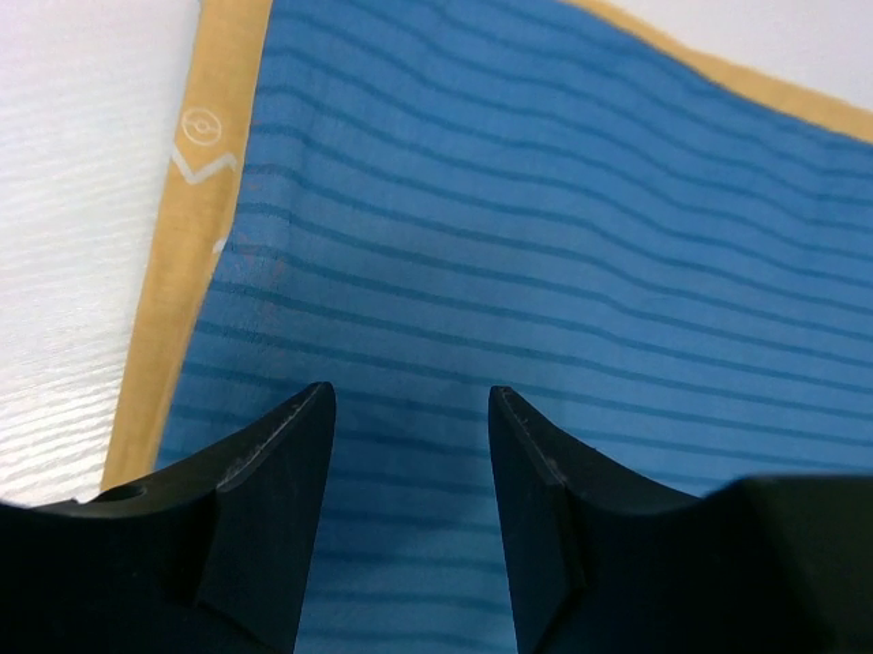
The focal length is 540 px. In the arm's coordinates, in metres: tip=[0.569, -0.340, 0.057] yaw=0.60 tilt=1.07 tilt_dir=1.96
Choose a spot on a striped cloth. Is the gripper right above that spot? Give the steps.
Striped cloth: pixel (546, 205)
Spot straight below the gripper: (395, 397)
Error right in the picture: about 0.051 m
Error up in the picture: about 0.067 m
Picture right, in the arm's axes = (cos(yaw), sin(yaw)) = (cos(0.60), sin(0.60)) = (0.825, 0.565)
Picture up, in the arm's axes = (-sin(yaw), cos(yaw)) = (-0.565, 0.825)
Move = error right * picture right + error up * picture up = 0.051 * (0.825, 0.565) + 0.067 * (-0.565, 0.825) = (0.004, 0.084) m
Target = tip + move = (0.569, -0.340) + (0.004, 0.084) = (0.573, -0.256) m
Length of the move = sqrt(0.004^2 + 0.084^2) = 0.084 m
Lined up (within 0.02 m)? 0.084 >= 0.02, so no
